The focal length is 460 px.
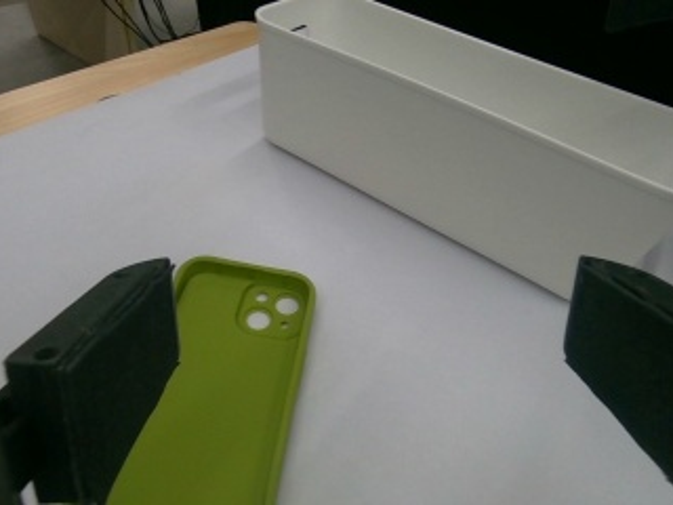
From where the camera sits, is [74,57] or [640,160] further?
[74,57]

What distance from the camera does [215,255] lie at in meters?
0.270

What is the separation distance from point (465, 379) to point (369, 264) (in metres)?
0.087

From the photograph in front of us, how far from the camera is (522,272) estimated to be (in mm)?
282

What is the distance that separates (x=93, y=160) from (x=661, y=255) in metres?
0.403

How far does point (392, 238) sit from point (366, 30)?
0.168 meters

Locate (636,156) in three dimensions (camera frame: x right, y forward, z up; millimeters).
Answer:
(186, 286, 59)

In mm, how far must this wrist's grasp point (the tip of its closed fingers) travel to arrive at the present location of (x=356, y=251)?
174

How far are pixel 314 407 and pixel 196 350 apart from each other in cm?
6.4

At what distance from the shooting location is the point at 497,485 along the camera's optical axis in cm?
19.9

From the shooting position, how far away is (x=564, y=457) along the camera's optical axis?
0.696 feet

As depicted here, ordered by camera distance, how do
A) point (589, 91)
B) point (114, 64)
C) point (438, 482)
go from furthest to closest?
point (114, 64) > point (589, 91) > point (438, 482)

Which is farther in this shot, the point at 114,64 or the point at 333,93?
the point at 114,64

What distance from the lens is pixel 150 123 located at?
356mm

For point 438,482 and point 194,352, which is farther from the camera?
point 194,352

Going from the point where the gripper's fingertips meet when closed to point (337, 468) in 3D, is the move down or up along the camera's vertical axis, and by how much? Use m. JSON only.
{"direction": "down", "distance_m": 0.085}

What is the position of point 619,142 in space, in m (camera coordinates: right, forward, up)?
(0.177, 0.288, 0.069)

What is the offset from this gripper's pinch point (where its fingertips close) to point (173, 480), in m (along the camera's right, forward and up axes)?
(-0.072, 0.068, -0.085)

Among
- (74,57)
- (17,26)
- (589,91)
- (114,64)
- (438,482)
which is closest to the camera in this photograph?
(438,482)

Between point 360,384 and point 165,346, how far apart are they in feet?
0.487

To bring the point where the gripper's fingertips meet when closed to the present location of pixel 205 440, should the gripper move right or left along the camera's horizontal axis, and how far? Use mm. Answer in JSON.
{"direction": "left", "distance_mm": 63}

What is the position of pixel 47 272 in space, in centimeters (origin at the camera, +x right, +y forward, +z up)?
(-15.9, 24.5, -1.1)

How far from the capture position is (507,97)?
0.312m

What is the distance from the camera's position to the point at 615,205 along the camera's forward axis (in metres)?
0.225

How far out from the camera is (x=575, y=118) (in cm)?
29.5

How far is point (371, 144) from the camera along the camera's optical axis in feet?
0.957

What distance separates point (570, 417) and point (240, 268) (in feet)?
0.612
